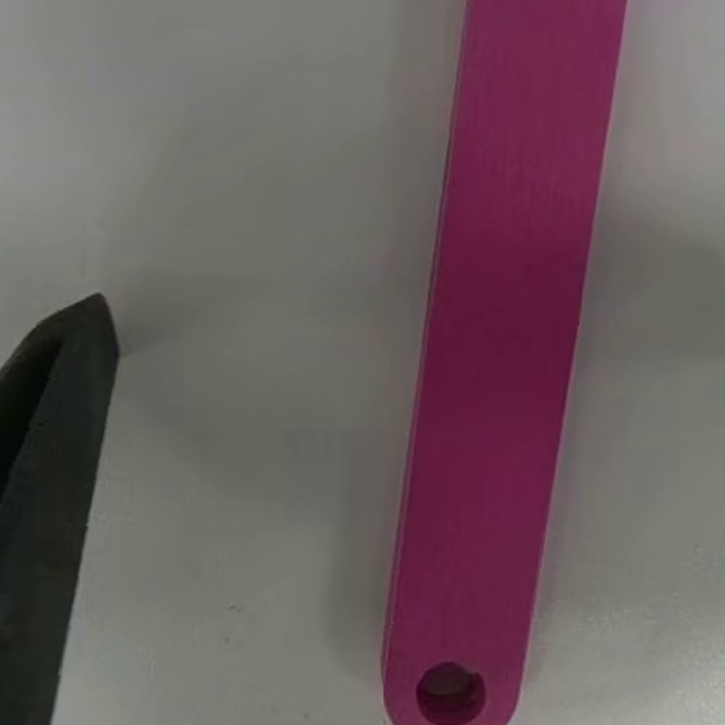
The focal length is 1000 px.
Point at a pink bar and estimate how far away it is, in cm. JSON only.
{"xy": [477, 555], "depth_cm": 12.4}
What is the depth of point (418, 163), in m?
0.125
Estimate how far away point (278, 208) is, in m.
0.125
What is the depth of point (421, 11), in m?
0.121
